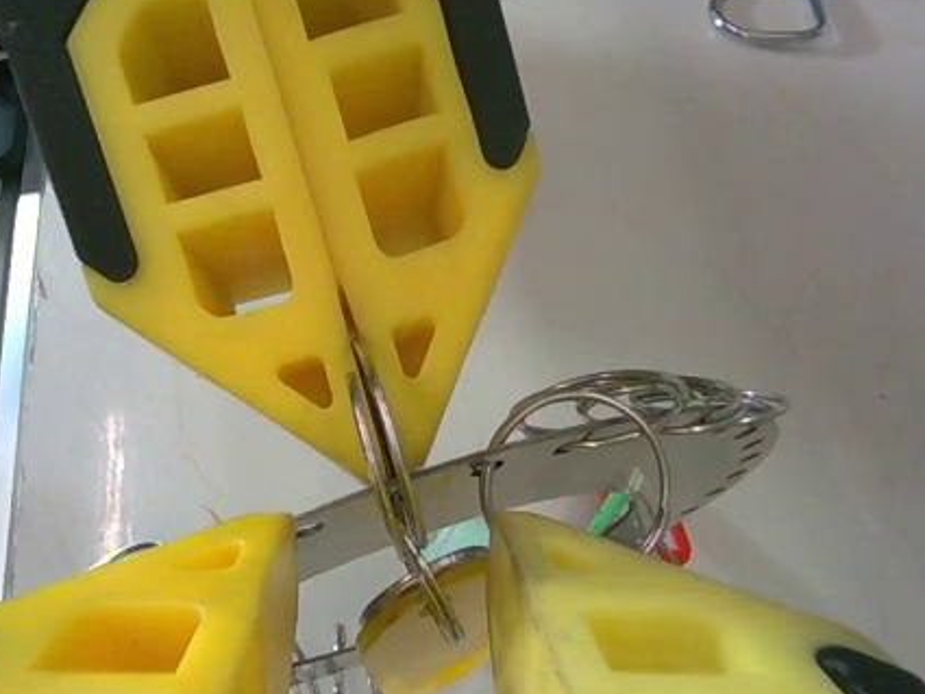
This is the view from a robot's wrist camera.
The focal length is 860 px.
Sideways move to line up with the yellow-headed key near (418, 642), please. 0.4 centimetres to the right
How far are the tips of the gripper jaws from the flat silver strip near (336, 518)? 1.7 centimetres
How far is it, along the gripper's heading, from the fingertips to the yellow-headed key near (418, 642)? 1.0 centimetres
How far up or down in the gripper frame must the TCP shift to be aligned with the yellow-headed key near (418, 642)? 2.7 centimetres down
